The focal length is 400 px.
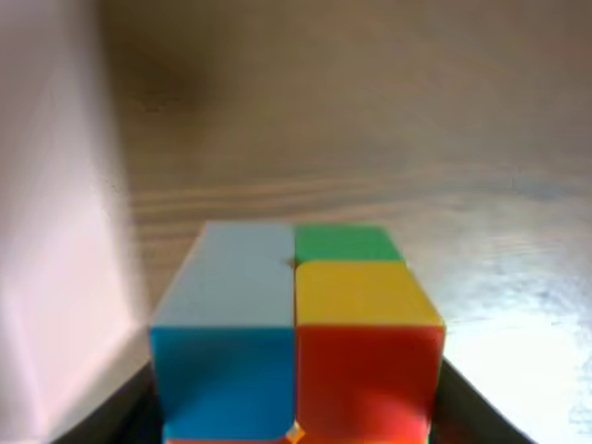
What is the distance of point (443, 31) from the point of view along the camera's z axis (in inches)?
7.70

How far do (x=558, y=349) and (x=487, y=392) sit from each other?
0.05 metres

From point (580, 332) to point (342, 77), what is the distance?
0.638 feet

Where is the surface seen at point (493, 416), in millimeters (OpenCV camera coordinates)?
(31, 31, 64)

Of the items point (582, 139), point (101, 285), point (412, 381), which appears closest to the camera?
point (412, 381)

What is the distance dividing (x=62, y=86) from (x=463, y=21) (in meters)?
0.21

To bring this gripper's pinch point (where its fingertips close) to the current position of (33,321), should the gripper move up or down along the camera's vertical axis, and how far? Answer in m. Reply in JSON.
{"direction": "down", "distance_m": 0.025}

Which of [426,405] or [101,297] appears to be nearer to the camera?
[426,405]

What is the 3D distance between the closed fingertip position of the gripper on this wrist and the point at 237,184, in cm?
13.7

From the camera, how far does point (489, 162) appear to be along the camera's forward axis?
0.688 feet

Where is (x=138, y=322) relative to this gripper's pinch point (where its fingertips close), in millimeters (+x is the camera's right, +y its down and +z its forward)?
(-92, 27, 145)

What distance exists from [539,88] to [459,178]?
0.186ft

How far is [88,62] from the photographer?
205 mm

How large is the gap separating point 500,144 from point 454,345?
115 mm

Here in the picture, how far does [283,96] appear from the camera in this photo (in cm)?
20.6

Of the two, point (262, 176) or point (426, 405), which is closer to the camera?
point (426, 405)

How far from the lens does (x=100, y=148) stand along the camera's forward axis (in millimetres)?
216

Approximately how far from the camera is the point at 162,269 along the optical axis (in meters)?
0.23

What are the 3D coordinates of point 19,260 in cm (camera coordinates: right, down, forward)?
(-16.0, 2.2, 22.4)

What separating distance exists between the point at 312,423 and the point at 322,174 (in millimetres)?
157

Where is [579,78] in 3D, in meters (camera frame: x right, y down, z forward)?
(0.138, -0.070, 0.198)

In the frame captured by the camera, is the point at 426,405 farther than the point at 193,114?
No

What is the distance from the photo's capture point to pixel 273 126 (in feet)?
0.69

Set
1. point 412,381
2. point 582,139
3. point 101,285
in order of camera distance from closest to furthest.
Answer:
point 412,381 < point 582,139 < point 101,285

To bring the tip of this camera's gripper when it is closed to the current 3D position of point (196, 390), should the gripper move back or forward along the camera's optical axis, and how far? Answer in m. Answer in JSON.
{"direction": "back", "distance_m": 0.026}

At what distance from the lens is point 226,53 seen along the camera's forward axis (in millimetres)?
202

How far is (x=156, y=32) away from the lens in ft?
0.66
